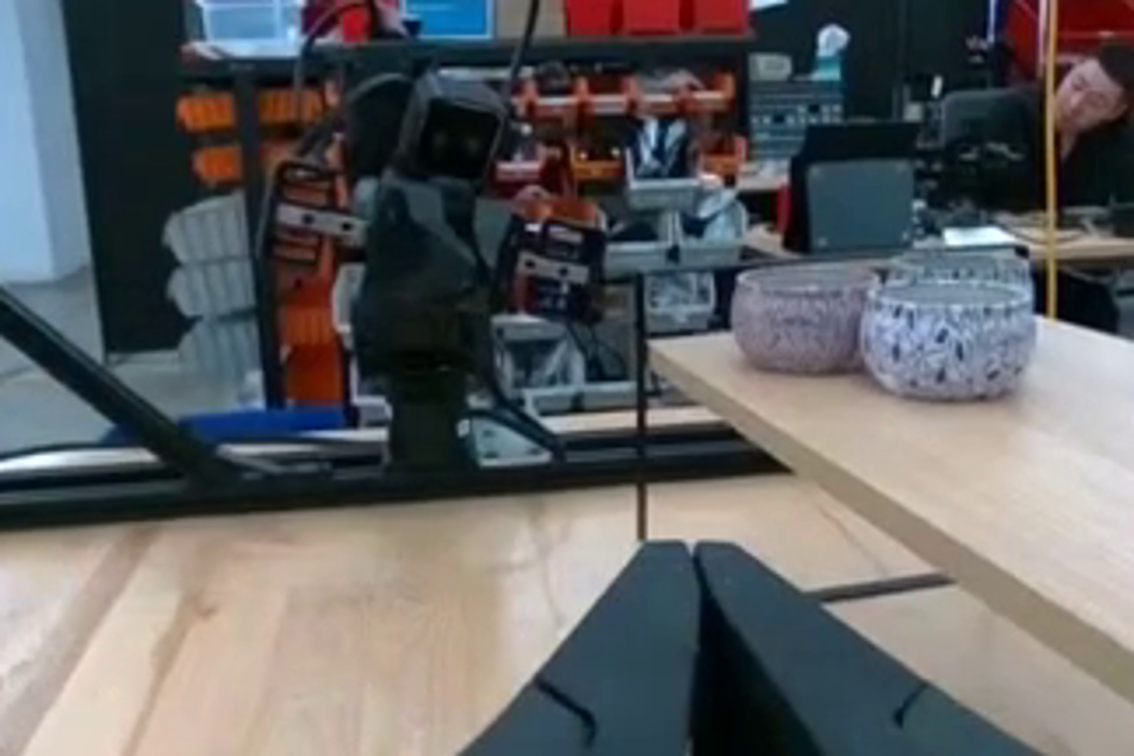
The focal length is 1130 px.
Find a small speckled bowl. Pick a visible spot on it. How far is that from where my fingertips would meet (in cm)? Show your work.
Where the fingertips would meet: at (682, 580), depth ≈ 10.9 cm
Small speckled bowl: at (943, 330), depth ≈ 40.3 cm
Ahead = object depth - fingertip depth = 40.3 - 10.9 = 29.4 cm
Right of the fingertips ≈ 12.2 cm
Down from the fingertips ≈ -3.9 cm
Straight-line distance = sqrt(ahead^2 + right^2 + down^2) = sqrt(29.4^2 + 12.2^2 + (-3.9)^2) = 32.1 cm
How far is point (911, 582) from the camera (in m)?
0.605
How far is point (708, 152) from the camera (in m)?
2.419
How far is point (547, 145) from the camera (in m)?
2.353
